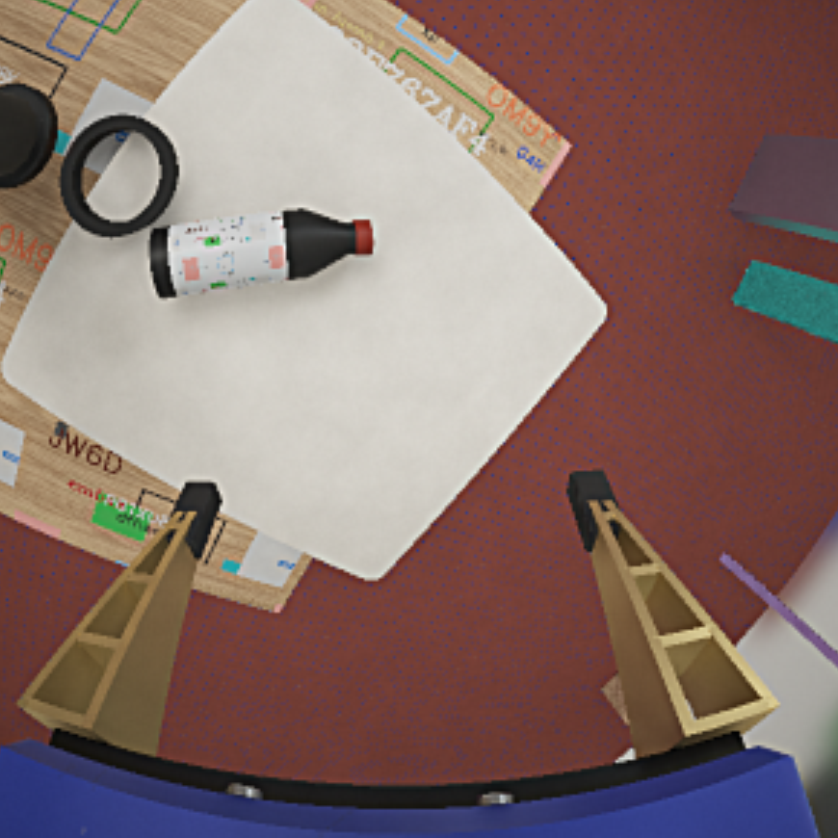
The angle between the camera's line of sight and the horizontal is 58°.
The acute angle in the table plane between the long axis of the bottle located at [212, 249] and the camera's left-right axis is 2°.
